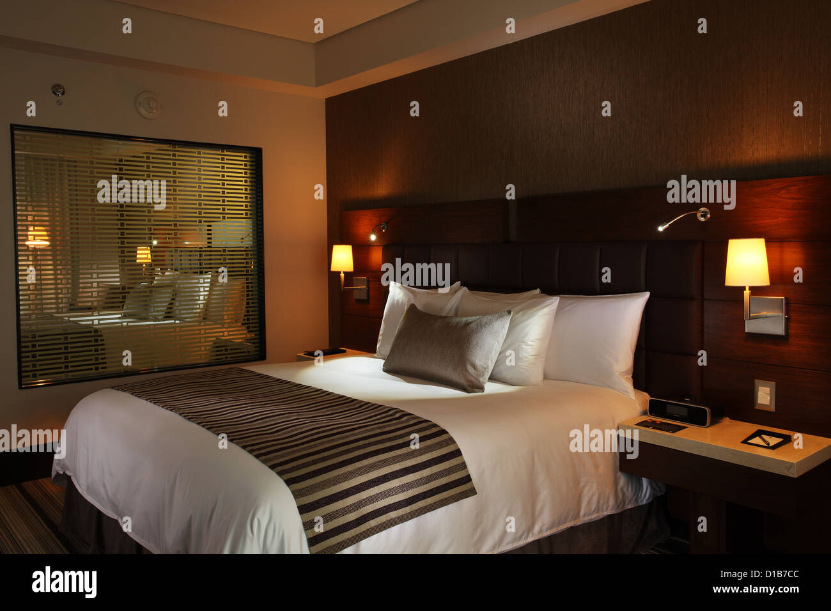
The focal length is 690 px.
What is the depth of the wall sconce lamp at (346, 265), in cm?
473.4
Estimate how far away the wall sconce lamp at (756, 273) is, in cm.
267.4
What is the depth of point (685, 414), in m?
2.780
